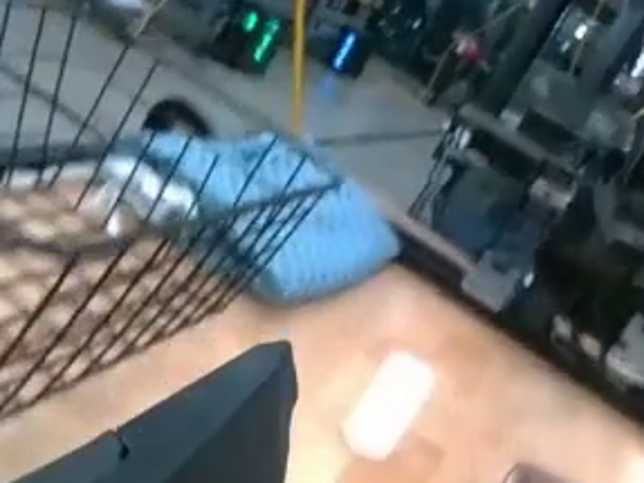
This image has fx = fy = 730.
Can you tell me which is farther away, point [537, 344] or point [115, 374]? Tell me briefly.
Point [537, 344] is the farther one.
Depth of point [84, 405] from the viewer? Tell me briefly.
It's roughly 15.1 inches from the lens.
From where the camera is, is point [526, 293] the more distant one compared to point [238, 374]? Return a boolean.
true
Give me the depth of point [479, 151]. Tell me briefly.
Approximately 48.9 inches.
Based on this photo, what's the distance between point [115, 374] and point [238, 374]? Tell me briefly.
Roughly 13.4 inches in a straight line.
